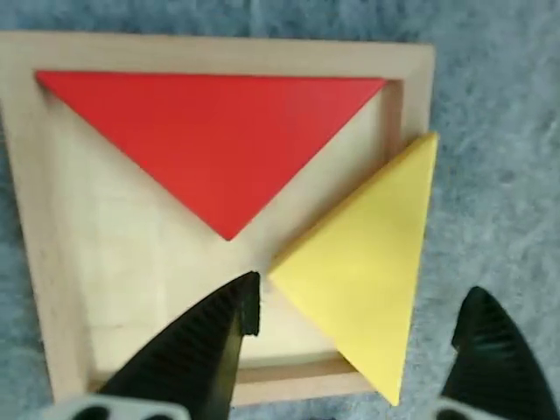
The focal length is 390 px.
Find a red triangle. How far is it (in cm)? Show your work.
Position in the image: (214, 139)
Opposite edges: (208, 224), (211, 75)
Apparent size = sqrt((211 - 208)^2 + (224 - 75)^2) = 149 px
True size ≈ 4.4 cm
Distance = focal length * true size / apparent size = 390 * 4.4 / 149 = 11.5 cm
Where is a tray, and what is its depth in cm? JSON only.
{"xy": [24, 218], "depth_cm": 11.4}
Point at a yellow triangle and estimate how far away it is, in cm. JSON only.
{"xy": [367, 262], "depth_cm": 13.5}
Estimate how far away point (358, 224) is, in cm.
13.0
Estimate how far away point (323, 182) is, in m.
0.13
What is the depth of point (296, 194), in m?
0.13
